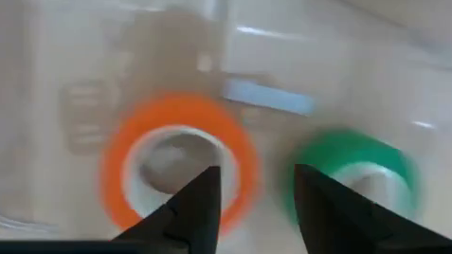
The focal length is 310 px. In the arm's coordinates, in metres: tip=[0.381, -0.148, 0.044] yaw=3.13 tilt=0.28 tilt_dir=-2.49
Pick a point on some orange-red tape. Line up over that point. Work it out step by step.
Orange-red tape: at (180, 165)
Spot straight below the gripper: (231, 146)
Error right in the image ≈ -0.024 m
Error up in the image ≈ -0.010 m
Image right, in the arm's axes = (cos(yaw), sin(yaw)) = (cos(3.13), sin(3.13)) = (-1.000, 0.012)
Image up, in the arm's axes = (-sin(yaw), cos(yaw)) = (-0.012, -1.000)
Move = error right × image right + error up × image up = -0.024 × (-1.000, 0.012) + (-0.010) × (-0.012, -1.000) = (0.024, 0.010) m
Target = tip + move = (0.381, -0.148) + (0.024, 0.010) = (0.405, -0.138) m
Distance to move = √(0.024² + 0.010²) = 0.026 m
Already lined up (within 0.02 m)? 0.026 ≥ 0.02, so no
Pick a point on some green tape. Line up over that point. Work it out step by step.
Green tape: at (353, 172)
Spot straight below the gripper: (231, 146)
Error right in the image ≈ 0.057 m
Error up in the image ≈ -0.011 m
Image right, in the arm's axes = (cos(yaw), sin(yaw)) = (cos(3.13), sin(3.13)) = (-1.000, 0.012)
Image up, in the arm's axes = (-sin(yaw), cos(yaw)) = (-0.012, -1.000)
Move = error right × image right + error up × image up = 0.057 × (-1.000, 0.012) + (-0.011) × (-0.012, -1.000) = (-0.057, 0.012) m
Target = tip + move = (0.381, -0.148) + (-0.057, 0.012) = (0.324, -0.136) m
Distance to move = √((-0.057)² + 0.012²) = 0.058 m
Already lined up (within 0.02 m)? 0.058 ≥ 0.02, so no
